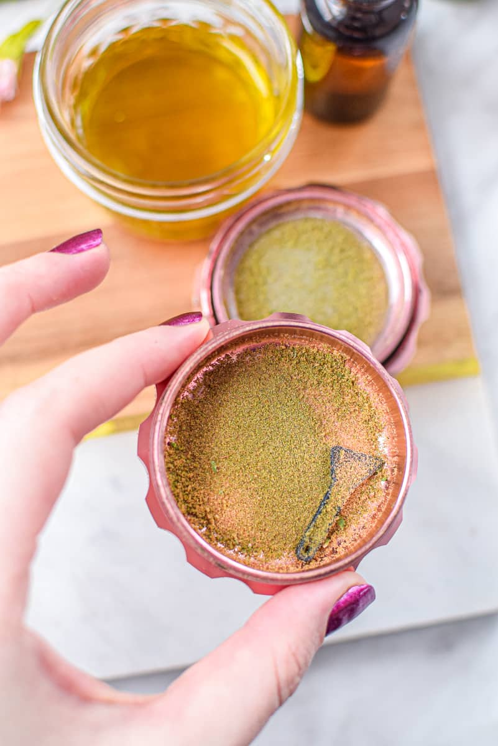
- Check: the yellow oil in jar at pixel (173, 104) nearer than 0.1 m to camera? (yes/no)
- No
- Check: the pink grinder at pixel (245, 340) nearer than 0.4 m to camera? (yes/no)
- Yes
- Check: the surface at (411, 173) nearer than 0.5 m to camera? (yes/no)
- Yes
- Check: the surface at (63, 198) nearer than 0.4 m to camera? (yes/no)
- Yes
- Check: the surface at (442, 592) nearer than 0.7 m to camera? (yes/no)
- Yes
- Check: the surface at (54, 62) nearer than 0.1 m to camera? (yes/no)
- No
